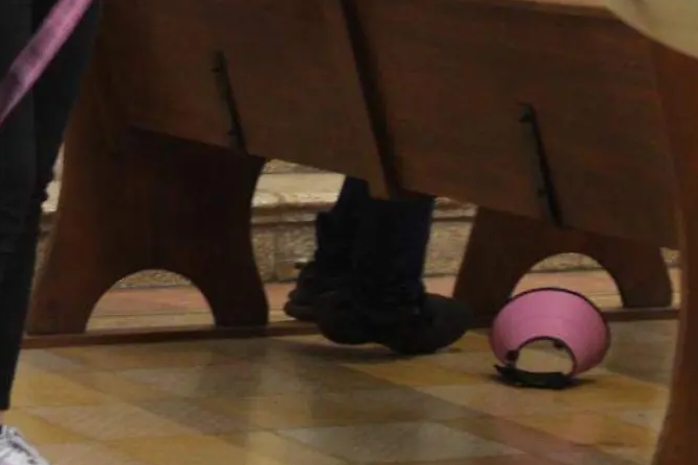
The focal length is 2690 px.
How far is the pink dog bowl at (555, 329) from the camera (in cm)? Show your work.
Endpoints: (489, 337), (611, 337)
Physical span ≈ 25.9 cm
Span in pixels = 611 - 489 = 122 px
Distance = focal length × physical span / span in pixels = 2690 × 25.9 / 122 = 571.1 cm
